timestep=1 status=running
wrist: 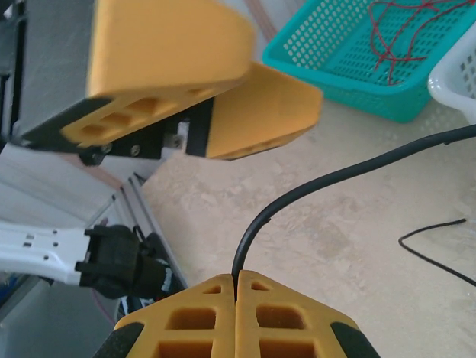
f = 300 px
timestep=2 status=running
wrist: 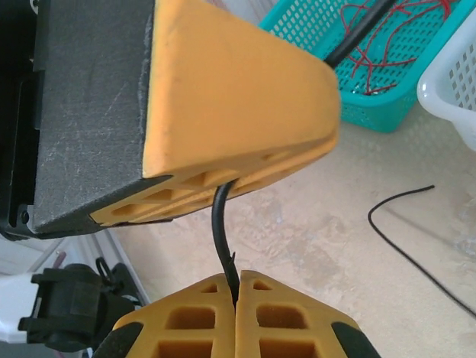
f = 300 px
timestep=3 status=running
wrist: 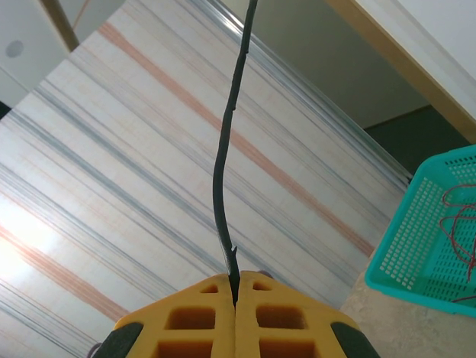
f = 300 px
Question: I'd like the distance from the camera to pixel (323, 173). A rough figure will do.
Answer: 0.88 metres

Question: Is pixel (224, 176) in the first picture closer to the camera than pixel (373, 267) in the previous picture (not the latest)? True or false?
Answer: False

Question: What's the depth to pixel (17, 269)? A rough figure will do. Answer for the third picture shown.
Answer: 0.67 metres

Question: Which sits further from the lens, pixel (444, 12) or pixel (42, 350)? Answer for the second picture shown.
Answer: Pixel (42, 350)

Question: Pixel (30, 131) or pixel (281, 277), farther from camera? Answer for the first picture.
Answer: Pixel (281, 277)

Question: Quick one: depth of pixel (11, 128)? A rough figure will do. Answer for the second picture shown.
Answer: 0.08 metres

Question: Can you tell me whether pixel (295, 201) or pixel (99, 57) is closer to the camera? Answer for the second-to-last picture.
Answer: Pixel (99, 57)

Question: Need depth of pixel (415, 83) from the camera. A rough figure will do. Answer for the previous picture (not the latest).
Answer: 0.28 metres

